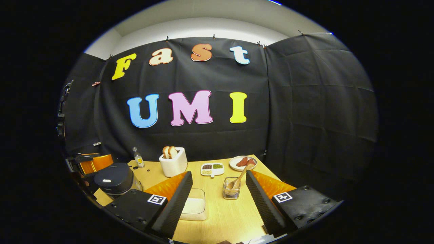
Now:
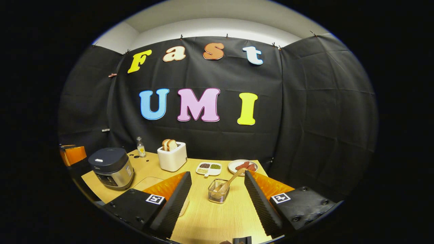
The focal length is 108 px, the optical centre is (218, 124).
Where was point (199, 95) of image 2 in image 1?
[191, 98]
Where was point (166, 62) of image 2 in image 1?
[153, 65]
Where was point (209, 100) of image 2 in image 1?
[201, 103]
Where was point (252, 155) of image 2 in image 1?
[247, 149]
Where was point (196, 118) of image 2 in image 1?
[190, 122]
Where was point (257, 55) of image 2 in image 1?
[244, 54]
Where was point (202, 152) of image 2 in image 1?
[200, 154]
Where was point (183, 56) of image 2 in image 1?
[171, 59]
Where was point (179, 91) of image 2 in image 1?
[169, 96]
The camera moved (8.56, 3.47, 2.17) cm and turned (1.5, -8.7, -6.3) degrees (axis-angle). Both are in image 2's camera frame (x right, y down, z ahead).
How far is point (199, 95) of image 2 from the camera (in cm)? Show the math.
In image 1: (191, 98)
Lens distortion: too large to triangulate
Estimated depth: about 84.3 cm
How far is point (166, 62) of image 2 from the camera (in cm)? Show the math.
In image 1: (153, 65)
Lens distortion: too large to triangulate
Estimated depth: about 77.9 cm
